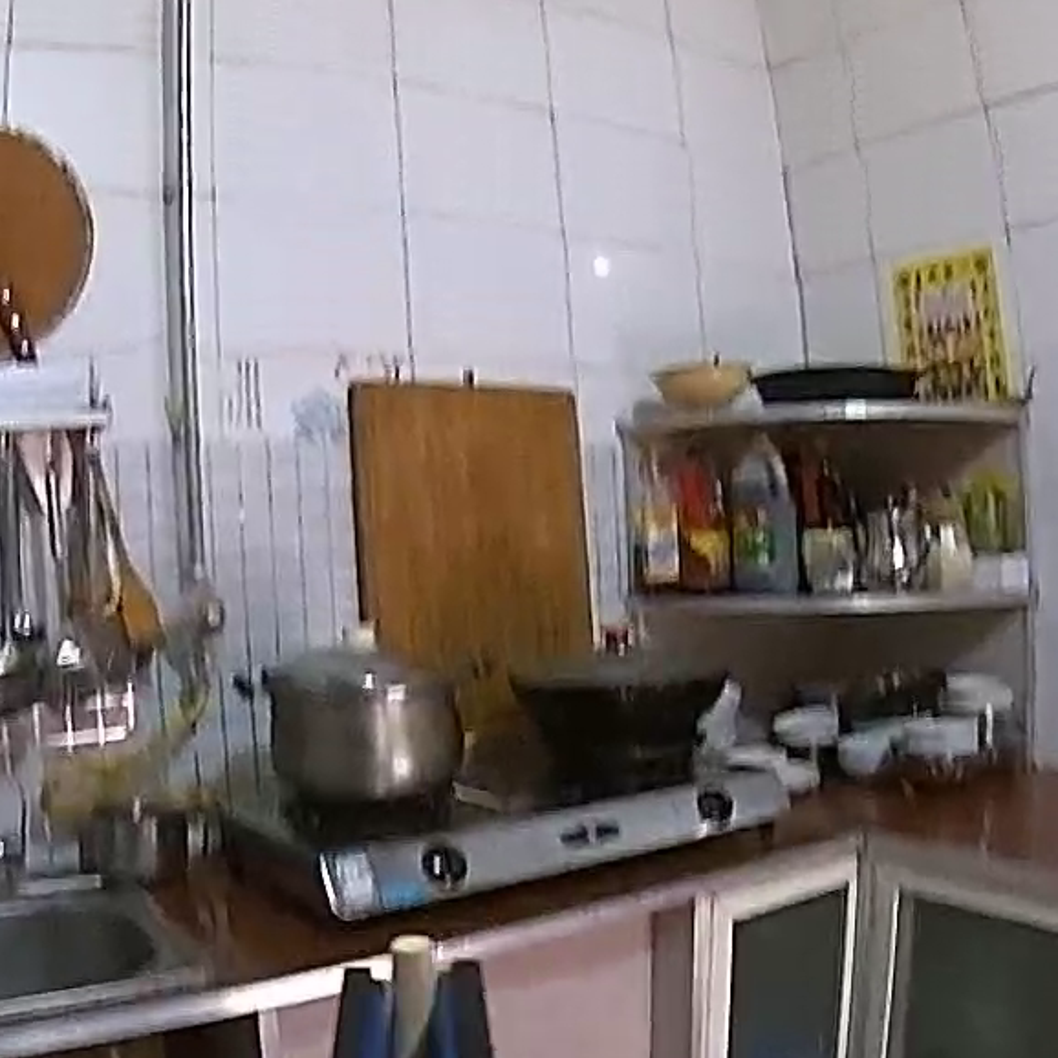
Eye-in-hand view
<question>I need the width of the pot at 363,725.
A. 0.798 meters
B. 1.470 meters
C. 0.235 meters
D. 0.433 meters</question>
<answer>C. 0.235 meters</answer>
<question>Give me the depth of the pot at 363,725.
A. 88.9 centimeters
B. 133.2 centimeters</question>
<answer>B. 133.2 centimeters</answer>
